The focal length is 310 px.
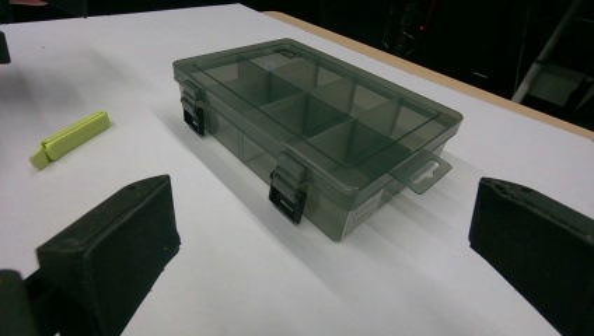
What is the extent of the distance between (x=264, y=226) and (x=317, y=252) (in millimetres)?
37

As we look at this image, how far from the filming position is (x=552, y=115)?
1439 mm

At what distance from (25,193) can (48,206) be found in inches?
0.81

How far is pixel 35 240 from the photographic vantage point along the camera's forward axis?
6.60 inches

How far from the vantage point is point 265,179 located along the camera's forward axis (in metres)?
0.216

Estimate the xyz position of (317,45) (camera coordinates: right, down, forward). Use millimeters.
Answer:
(33, -187, 461)

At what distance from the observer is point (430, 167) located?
0.648ft

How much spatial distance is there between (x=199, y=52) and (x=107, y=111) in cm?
16.7

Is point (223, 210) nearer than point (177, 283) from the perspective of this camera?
No

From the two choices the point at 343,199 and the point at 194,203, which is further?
the point at 194,203

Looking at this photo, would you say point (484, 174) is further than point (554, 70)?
No

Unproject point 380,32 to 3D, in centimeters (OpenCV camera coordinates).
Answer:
(46.8, -75.1, 167.5)

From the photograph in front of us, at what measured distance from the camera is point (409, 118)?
0.250 m

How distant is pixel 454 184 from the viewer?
0.771ft

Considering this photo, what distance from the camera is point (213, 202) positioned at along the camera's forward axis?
20.1cm

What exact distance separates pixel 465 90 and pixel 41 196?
48.5 centimetres

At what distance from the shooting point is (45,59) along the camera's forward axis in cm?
33.6
